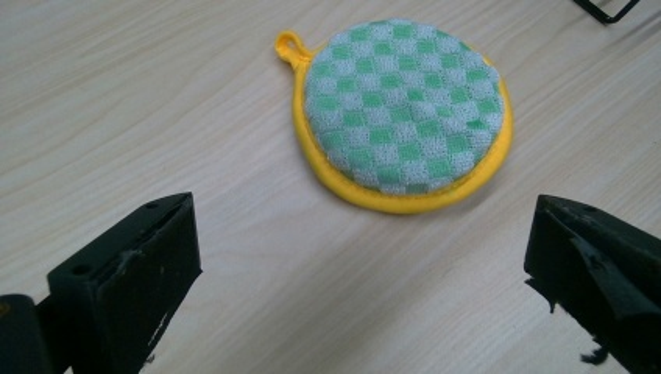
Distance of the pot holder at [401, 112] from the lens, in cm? 18cm
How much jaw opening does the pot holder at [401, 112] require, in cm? 12cm
